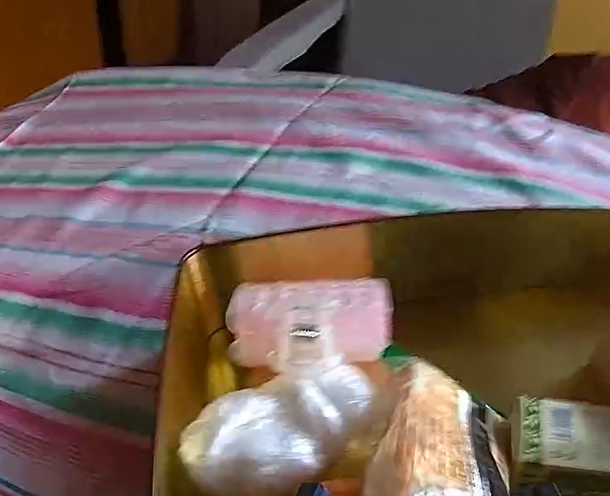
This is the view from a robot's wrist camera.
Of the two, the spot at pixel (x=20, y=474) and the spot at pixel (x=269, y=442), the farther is the spot at pixel (x=20, y=474).
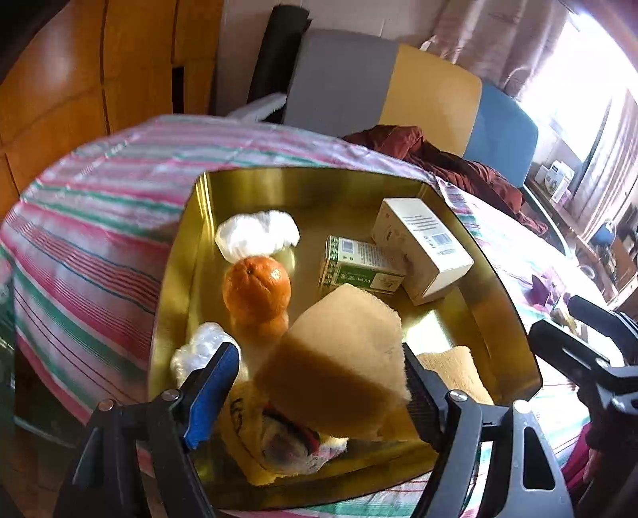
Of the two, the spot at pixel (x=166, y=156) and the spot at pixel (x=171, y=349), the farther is the spot at pixel (x=166, y=156).
